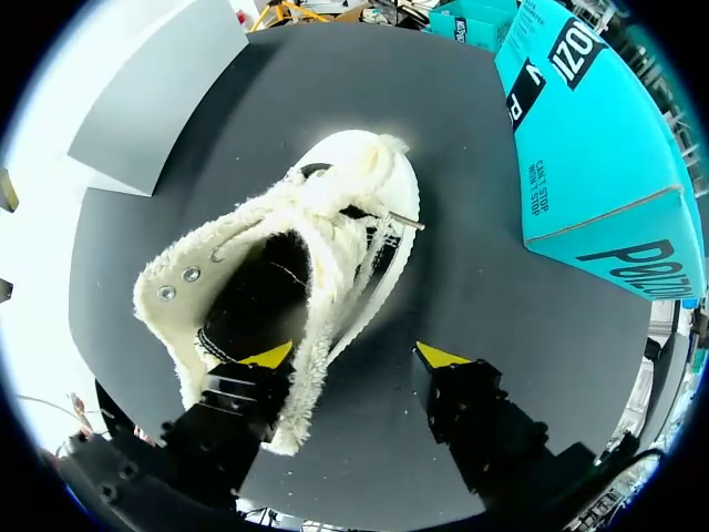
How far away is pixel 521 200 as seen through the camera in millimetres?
168

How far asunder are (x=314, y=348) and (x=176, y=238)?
0.200 meters

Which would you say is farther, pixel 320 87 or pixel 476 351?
pixel 320 87

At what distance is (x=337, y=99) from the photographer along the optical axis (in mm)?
188

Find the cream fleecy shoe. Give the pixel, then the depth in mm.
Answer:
(332, 222), 99 mm

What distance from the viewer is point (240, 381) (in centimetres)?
6.7

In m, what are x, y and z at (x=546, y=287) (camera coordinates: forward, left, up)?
(0.159, -0.174, -0.022)

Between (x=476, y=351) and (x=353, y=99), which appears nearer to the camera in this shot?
(x=476, y=351)

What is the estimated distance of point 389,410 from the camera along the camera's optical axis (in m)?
0.157

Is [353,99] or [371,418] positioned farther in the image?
[353,99]

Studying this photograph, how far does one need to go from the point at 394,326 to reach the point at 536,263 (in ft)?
0.461

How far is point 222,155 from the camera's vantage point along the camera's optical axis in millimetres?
189

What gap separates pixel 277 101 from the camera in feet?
0.633

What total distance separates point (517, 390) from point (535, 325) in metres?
0.063

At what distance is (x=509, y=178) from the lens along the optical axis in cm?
17.1

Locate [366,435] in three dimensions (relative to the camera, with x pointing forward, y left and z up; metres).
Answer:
(0.155, -0.009, -0.142)

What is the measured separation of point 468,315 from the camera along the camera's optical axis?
162mm

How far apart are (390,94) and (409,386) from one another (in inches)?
10.39
